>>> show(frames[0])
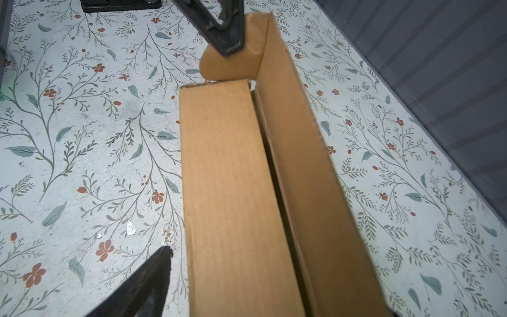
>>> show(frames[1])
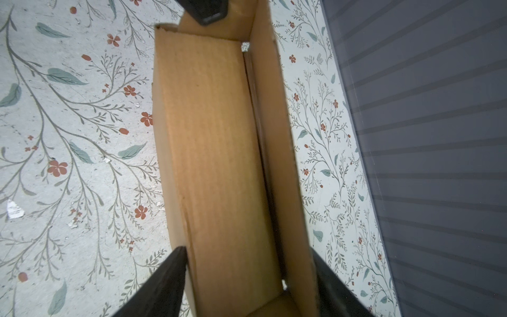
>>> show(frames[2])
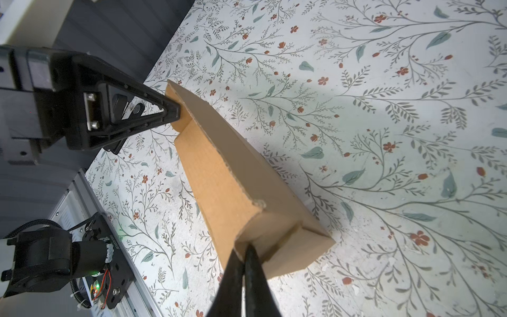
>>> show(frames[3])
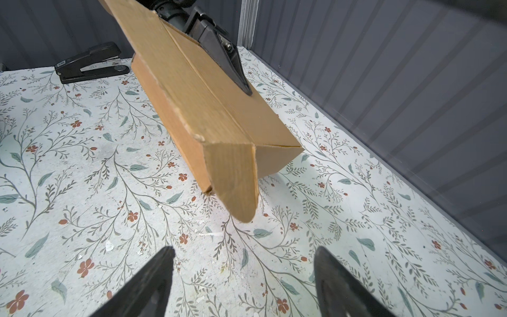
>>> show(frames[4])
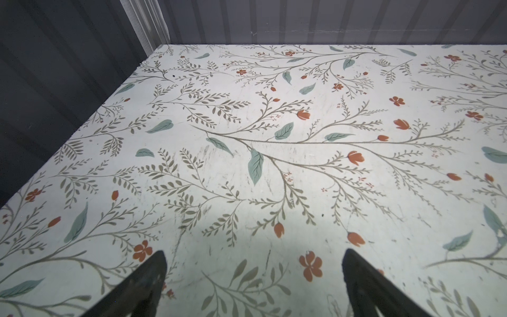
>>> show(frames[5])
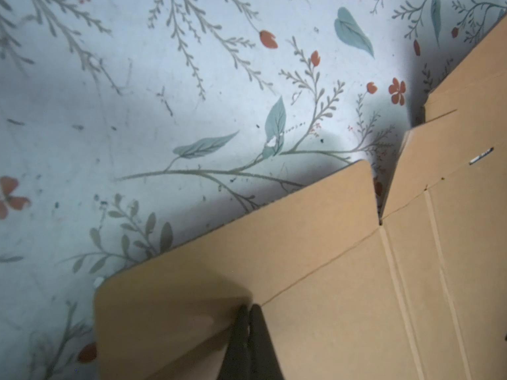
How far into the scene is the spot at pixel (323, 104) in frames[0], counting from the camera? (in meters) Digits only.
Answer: 0.363
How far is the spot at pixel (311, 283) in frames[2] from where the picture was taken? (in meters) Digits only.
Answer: 0.233
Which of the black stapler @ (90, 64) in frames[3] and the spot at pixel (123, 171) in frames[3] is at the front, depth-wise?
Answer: spot at pixel (123, 171) in frames[3]
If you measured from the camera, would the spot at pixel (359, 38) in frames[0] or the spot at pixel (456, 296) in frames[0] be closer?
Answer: spot at pixel (456, 296) in frames[0]
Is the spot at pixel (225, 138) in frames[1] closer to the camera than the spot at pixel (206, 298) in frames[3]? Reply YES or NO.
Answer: YES
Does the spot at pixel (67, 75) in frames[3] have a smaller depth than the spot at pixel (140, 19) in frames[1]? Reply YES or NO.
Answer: NO
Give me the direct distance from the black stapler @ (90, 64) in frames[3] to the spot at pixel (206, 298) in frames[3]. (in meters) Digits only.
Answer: 0.558
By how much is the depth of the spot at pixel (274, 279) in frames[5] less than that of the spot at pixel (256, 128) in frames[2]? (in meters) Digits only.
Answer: 0.235
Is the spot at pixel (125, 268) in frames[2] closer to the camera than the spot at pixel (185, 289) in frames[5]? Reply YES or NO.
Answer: NO
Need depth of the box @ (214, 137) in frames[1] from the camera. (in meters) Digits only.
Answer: 0.094
